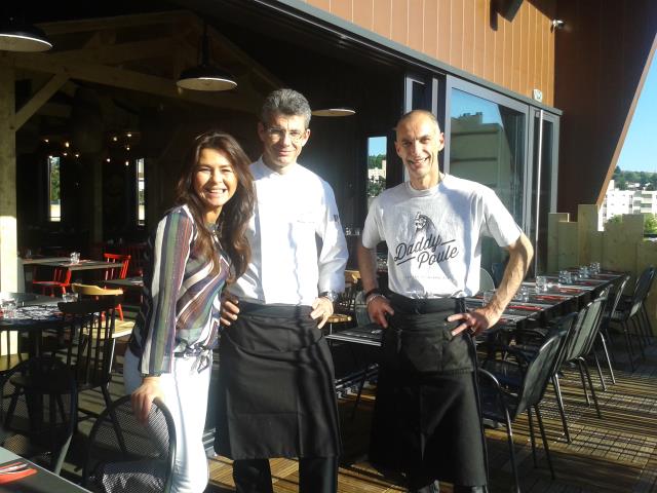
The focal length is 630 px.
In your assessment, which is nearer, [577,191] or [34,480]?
[34,480]

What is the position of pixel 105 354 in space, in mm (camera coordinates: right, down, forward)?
(-1240, 602, 3482)

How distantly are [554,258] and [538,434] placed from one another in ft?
13.5

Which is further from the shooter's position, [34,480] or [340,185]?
[340,185]

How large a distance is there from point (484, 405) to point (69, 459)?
2198 mm

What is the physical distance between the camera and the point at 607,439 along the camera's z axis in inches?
150

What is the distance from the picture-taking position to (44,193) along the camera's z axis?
15.7 m

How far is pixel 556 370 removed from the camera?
3.46 meters

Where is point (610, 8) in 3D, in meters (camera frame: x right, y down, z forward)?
(3.44, -2.90, 7.66)

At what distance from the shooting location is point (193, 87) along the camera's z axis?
6461 mm

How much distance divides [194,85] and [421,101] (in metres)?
2.58

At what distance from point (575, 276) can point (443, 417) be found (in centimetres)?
428

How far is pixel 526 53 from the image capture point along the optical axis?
698cm

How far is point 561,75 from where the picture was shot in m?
7.95

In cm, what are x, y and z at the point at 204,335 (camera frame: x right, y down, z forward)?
(-36, 26, 183)

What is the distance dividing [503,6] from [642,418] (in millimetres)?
3942

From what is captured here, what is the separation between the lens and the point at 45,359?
2193 millimetres

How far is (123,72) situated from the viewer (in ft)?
27.5

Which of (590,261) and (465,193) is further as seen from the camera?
(590,261)

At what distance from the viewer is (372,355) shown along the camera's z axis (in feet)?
14.5

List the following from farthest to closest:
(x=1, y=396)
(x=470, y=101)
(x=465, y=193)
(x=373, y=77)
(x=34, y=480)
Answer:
(x=373, y=77) → (x=470, y=101) → (x=465, y=193) → (x=1, y=396) → (x=34, y=480)

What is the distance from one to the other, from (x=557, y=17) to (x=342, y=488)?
6.89 meters

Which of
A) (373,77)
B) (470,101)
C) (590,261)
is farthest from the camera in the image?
(373,77)
